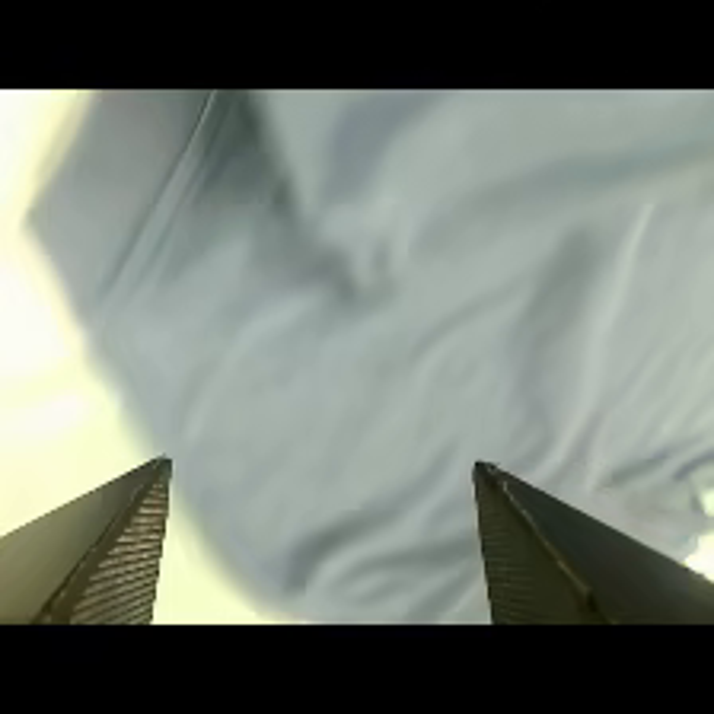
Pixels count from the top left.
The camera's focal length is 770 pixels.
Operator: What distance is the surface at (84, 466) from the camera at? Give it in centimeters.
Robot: 23.1 cm
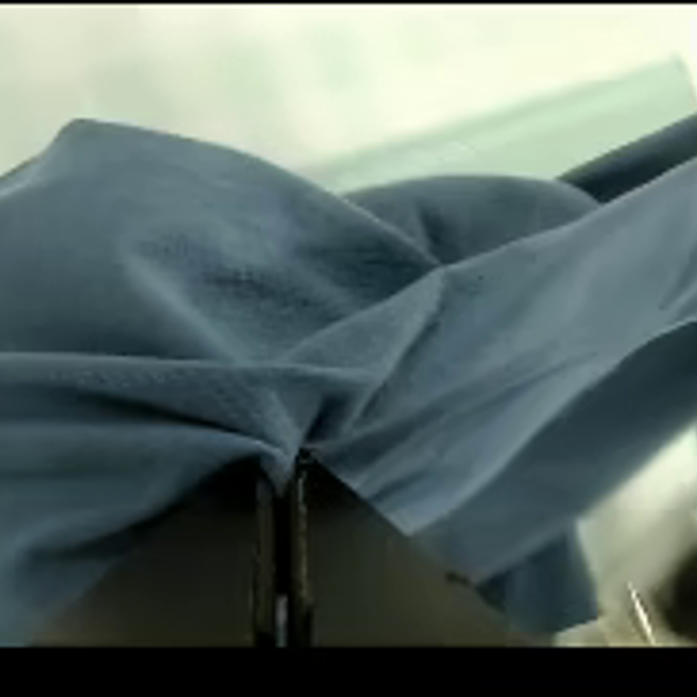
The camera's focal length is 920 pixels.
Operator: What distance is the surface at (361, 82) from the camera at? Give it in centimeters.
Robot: 57.7 cm
